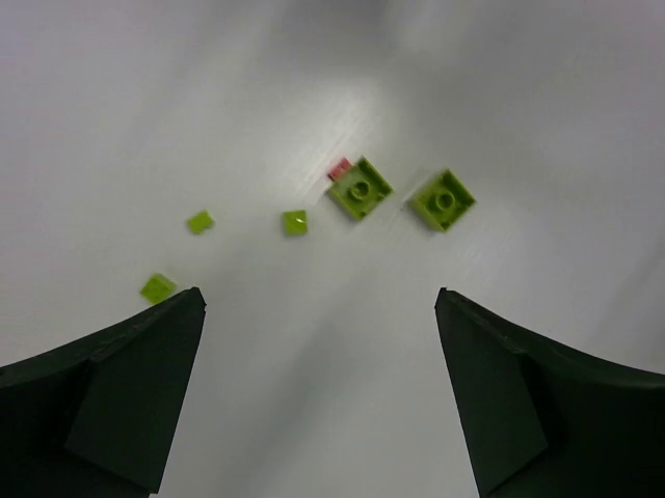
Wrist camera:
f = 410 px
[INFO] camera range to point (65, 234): 27 centimetres
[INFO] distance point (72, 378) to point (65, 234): 24 centimetres
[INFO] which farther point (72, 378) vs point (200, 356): point (200, 356)
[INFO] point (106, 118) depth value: 27 centimetres
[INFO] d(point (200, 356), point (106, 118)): 18 centimetres
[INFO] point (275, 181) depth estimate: 29 centimetres
